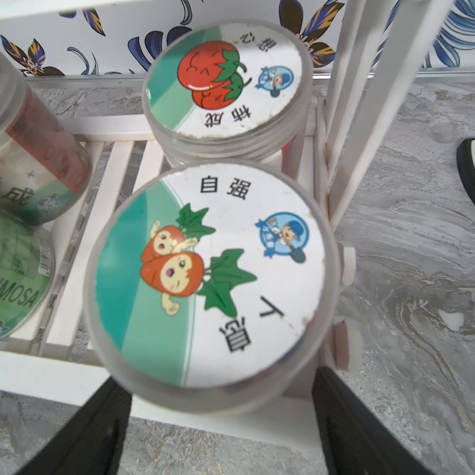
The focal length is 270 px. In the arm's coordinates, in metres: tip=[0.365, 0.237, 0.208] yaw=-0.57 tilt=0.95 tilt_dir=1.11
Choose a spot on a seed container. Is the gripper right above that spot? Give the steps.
Seed container: pixel (211, 278)
Going straight down, the gripper lands at: (253, 382)
Offset right in the image ≈ -0.002 m
Offset up in the image ≈ 0.029 m
Image right, in the arm's axes = (cos(yaw), sin(yaw)) = (cos(-0.57), sin(-0.57)) = (0.842, -0.540)
Image up, in the arm's axes = (-sin(yaw), cos(yaw)) = (0.540, 0.842)
Move = offset right × image right + offset up × image up = -0.002 × (0.842, -0.540) + 0.029 × (0.540, 0.842) = (0.014, 0.025) m
New position = tip + move = (0.365, 0.237) + (0.014, 0.025) = (0.379, 0.262) m
Distance to move = √(0.014² + 0.025²) = 0.029 m
Lined up (within 0.02 m)? 0.029 ≥ 0.02, so no
